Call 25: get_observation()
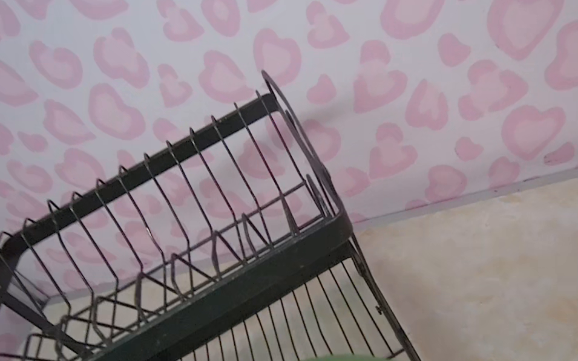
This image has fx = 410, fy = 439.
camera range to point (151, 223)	68.0 centimetres.
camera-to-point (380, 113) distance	50.9 centimetres.
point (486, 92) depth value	46.9 centimetres.
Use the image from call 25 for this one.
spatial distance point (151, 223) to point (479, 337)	51.5 centimetres.
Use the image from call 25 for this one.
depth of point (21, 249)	39.0 centimetres.
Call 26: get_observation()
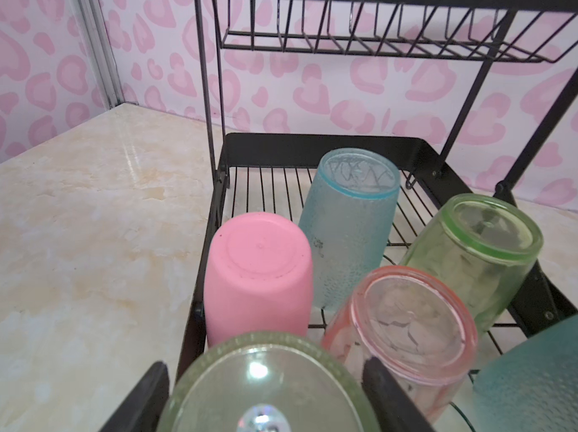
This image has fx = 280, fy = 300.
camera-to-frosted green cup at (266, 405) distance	7.1 centimetres.
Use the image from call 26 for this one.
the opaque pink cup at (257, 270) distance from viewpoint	15.0 centimetres.
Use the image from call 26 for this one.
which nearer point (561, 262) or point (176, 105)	Point (561, 262).
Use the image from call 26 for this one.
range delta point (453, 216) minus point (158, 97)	-38.6 centimetres.
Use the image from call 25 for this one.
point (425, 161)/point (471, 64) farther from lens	Point (425, 161).
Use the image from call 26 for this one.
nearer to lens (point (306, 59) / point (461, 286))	Point (461, 286).
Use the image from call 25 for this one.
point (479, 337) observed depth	37.8 centimetres.
